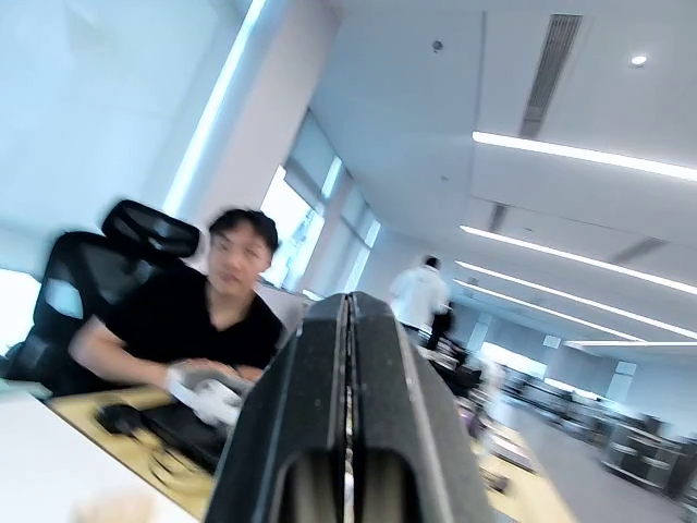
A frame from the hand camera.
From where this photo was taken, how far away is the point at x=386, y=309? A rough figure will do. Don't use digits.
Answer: eight centimetres
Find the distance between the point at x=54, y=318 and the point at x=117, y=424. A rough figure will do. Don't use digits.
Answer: sixty-eight centimetres
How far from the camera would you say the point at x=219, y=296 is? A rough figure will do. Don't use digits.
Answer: ninety-two centimetres
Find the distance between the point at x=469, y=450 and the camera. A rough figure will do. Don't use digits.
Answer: six centimetres
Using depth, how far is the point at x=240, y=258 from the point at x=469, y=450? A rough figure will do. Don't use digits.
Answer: eighty-seven centimetres
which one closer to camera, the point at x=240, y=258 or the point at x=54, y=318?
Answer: the point at x=240, y=258
